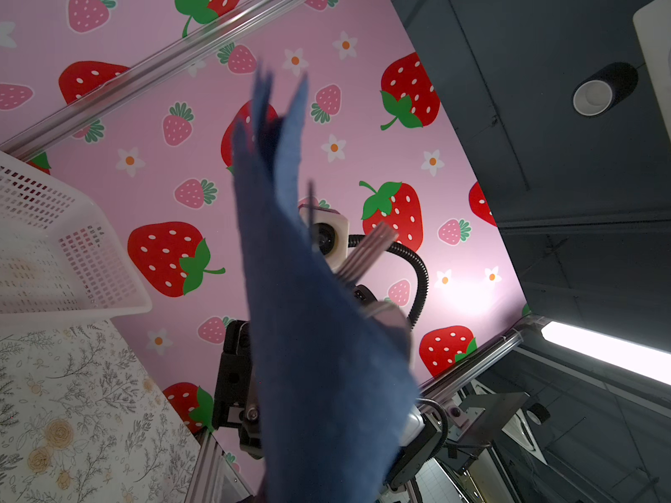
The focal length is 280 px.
Q1. Could you check which is nearer to the camera, pixel (434, 356) or pixel (256, 302)? Tell me briefly.
A1. Pretty sure it's pixel (256, 302).

Q2. Could you check which is nearer to the camera, pixel (65, 476) or pixel (55, 147)? Tell me briefly.
A2. Pretty sure it's pixel (65, 476).

Q3. Could you check which is nearer to the camera, pixel (166, 394) or pixel (9, 364)? Tell me briefly.
A3. Pretty sure it's pixel (9, 364).

Q4. Please tell me the depth of pixel (0, 193) as seen from the camera. A rough figure will do. Tell me briefly.
A4. Maybe 39 centimeters.

